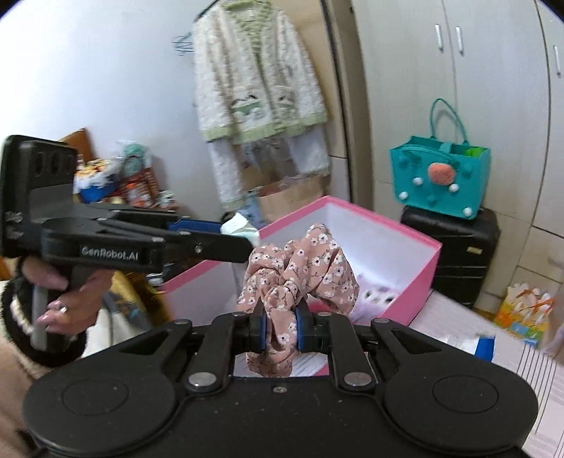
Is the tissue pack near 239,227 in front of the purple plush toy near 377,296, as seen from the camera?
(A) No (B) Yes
(B) Yes
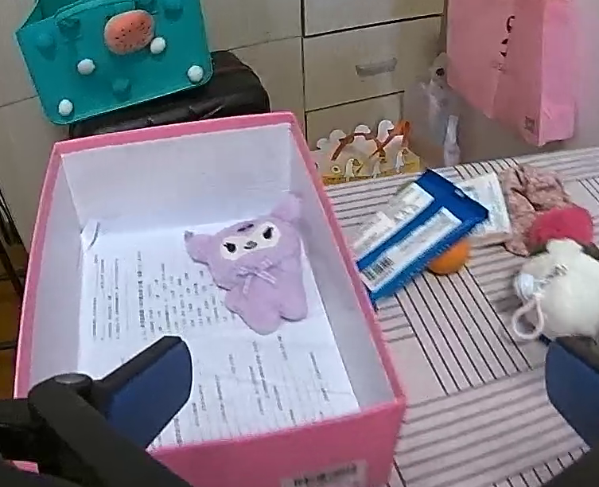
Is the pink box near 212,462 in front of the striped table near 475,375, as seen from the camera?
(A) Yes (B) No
(A) Yes
